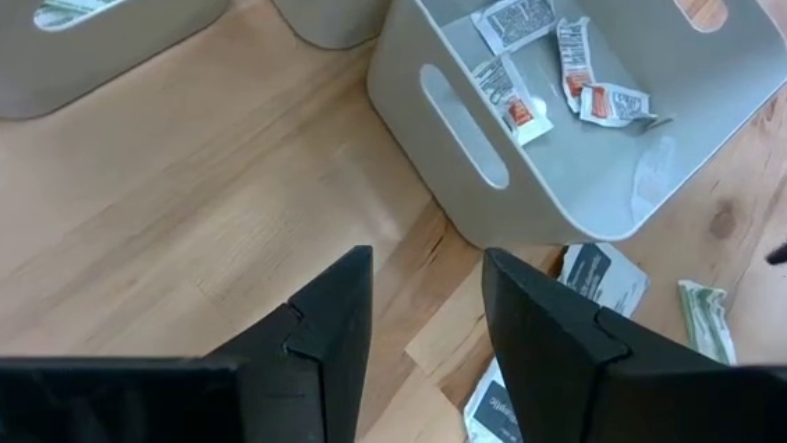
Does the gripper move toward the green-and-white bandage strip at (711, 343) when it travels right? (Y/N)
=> Y
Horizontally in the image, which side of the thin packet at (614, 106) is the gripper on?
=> Left
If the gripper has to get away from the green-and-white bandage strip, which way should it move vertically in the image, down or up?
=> Up
